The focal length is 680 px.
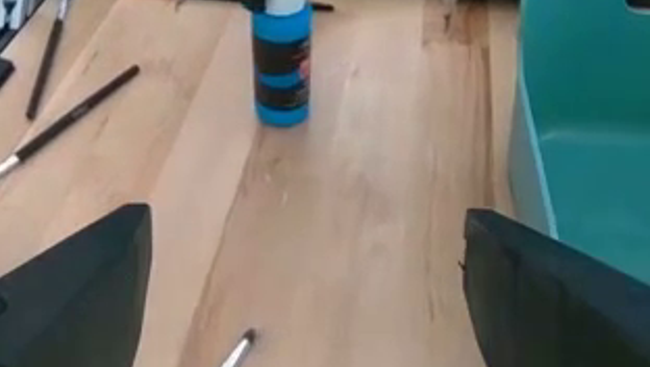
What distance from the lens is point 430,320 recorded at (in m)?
0.326

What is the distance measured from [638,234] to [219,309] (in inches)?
8.44

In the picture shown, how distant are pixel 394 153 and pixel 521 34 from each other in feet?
0.348

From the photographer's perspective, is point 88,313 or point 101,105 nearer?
point 88,313

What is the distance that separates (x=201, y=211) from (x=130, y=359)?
269 mm

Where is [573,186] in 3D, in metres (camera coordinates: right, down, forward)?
(0.133, 0.000, 0.384)

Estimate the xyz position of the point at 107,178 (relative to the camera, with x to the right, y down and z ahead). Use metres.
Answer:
(-0.124, -0.003, 0.375)

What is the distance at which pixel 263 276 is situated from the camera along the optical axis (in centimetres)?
33.6

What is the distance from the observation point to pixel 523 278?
0.090 m

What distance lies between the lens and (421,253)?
0.351m

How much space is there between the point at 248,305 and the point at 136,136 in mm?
137

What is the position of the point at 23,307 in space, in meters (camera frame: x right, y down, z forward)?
(-0.031, 0.013, 0.067)

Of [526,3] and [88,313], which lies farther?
[526,3]

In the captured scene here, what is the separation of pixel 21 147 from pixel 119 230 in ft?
1.103

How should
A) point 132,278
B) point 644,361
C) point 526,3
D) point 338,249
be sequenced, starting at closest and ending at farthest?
point 644,361 < point 132,278 < point 526,3 < point 338,249

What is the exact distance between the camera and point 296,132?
407 mm

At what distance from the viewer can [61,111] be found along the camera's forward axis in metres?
0.410

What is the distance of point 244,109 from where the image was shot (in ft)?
1.371

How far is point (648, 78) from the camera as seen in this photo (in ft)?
1.265

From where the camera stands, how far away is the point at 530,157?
0.956 ft

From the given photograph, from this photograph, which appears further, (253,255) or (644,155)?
(644,155)

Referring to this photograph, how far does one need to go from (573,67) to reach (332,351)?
20.3 centimetres

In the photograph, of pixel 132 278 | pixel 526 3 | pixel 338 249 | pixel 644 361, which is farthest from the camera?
pixel 338 249
